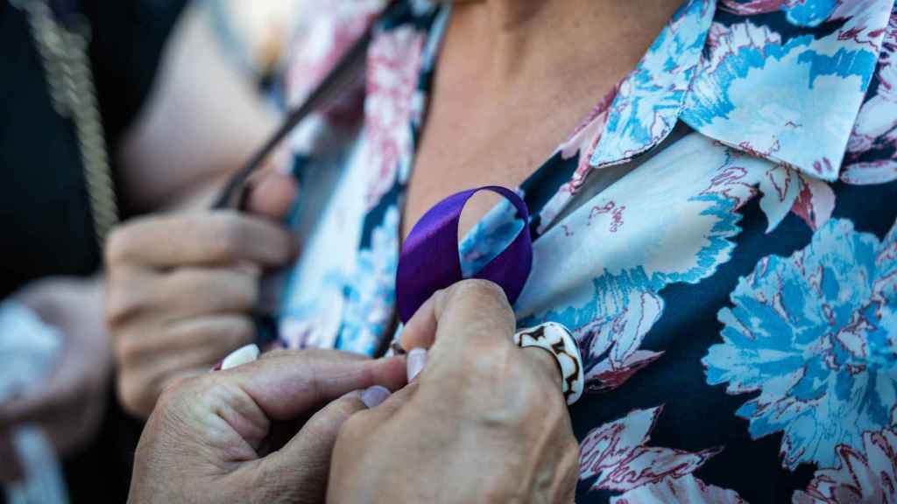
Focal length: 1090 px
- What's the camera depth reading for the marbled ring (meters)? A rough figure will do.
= 0.33
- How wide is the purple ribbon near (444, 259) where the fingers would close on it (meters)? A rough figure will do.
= 0.05
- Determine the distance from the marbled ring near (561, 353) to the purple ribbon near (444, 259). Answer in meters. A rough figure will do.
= 0.06
